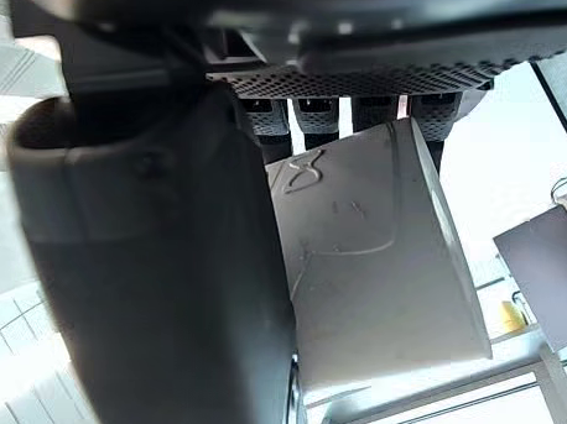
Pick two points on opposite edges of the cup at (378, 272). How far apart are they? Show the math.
Physical size ≈ 6.4 cm
Opposite edges: (352, 135), (398, 372)
Size in pixels = sqrt((398 - 352)^2 + (372 - 135)^2) = 241 px
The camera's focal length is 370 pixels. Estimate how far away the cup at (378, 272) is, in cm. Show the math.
Depth = focal length * physical size / size in pixels = 370 * 6.4 / 241 = 9.8 cm
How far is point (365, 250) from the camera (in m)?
0.092
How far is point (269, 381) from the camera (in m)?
0.063
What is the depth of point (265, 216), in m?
0.067
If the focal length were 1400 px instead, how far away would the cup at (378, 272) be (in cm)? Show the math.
Depth = focal length * physical size / size in pixels = 1400 * 6.4 / 241 = 37.2 cm
